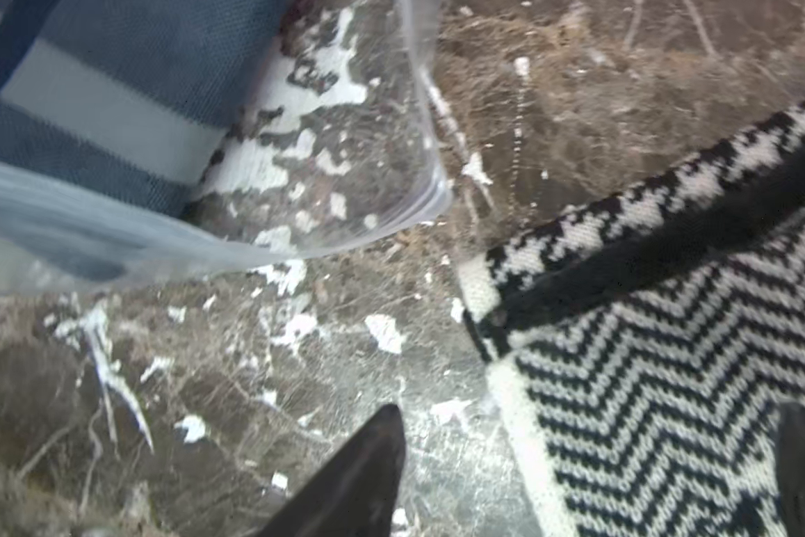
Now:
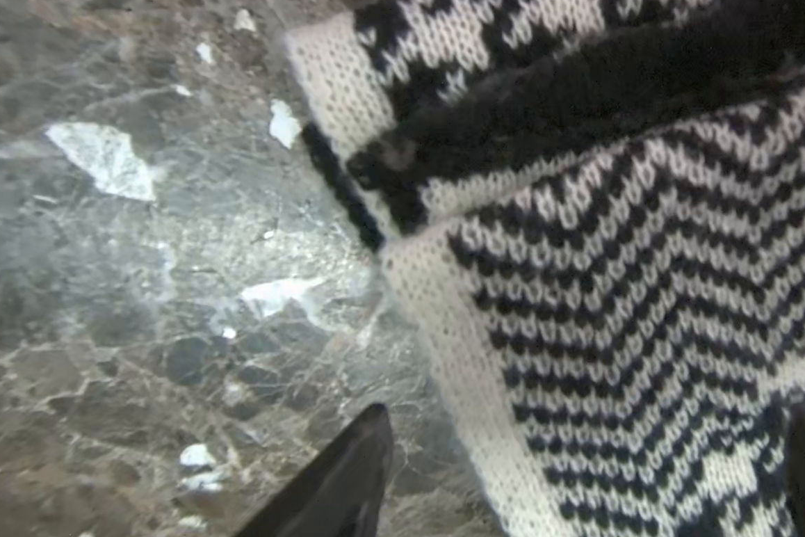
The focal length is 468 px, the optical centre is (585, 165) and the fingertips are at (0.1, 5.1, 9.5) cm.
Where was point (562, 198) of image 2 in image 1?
[568, 336]
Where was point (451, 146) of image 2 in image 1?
[522, 313]
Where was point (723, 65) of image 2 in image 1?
[667, 258]
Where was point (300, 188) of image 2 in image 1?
[462, 345]
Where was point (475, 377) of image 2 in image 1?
[531, 448]
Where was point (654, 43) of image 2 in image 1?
[624, 250]
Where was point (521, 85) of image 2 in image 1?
[556, 279]
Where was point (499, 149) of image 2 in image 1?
[545, 313]
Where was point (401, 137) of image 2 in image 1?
[500, 309]
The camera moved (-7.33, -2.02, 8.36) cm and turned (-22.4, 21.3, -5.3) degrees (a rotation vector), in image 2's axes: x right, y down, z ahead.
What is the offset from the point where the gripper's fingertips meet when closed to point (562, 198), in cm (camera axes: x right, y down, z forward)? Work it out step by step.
Match in image 1: (568, 336)
Lens distortion: small
Corrected for the turn = (568, 336) rotated by (22.4, -21.3, 5.3) degrees = (380, 140)
Parallax in x = 380 - 562 = -182 px
Pixels from centre = 380 - 585 = -205 px
Depth = (focal length × move right - pixels from centre × move ahead) / parallax = (468 × (-7.33) - (-205) × 8.36) / (-182) = (-3430.44 - (-1713.8)) / (-182) = -1716.64 / (-182) = 9.4 cm
Right of the camera = (x - centre x) × depth / focal length = (562 - 585) × 9.4 / 468 = -0.5 cm
Down from the camera = (y - centre y) × depth / focal length = (198 - 165) × 9.4 / 468 = 0.7 cm
Offset = (right, down, depth) - fingertips = (-0.5, 0.7, 9.4) - (0.1, 5.1, 9.5) = (-0.6, -4.4, -0.1) cm
Would closing now pinch that exact spot? no
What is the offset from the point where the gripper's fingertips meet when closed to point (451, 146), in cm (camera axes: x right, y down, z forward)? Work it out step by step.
Match in image 1: (522, 313)
Lens distortion: small
Corrected for the turn = (522, 313) rotated by (22.4, -21.3, 5.3) degrees = (325, 114)
Parallax in x = 325 - 451 = -126 px
Pixels from centre = 325 - 585 = -260 px
Depth = (focal length × move right - pixels from centre × move ahead) / parallax = (468 × (-7.33) - (-260) × 8.36) / (-126) = (-3430.44 - (-2173.6)) / (-126) = -1256.84 / (-126) = 10.0 cm
Right of the camera = (x - centre x) × depth / focal length = (451 - 585) × 10.0 / 468 = -2.9 cm
Down from the camera = (y - centre y) × depth / focal length = (146 - 165) × 10.0 / 468 = -0.4 cm
Offset = (right, down, depth) - fingertips = (-2.9, -0.4, 10.0) - (0.1, 5.1, 9.5) = (-3.0, -5.5, 0.5) cm
Would closing now pinch that exact spot? no
